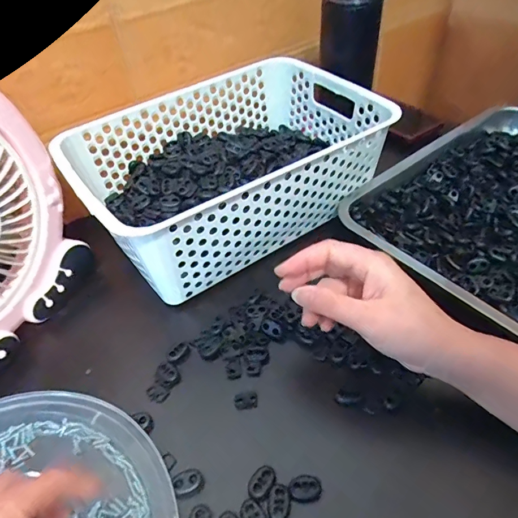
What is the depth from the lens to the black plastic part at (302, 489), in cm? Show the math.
Opposite edges: (287, 488), (322, 488)
True size across the view ≈ 2.4 cm
Size in pixels = 322 - 287 = 35 px
Focal length ≈ 410 px
Distance from the camera = focal length * true size / size in pixels = 410 * 2.4 / 35 = 28.1 cm
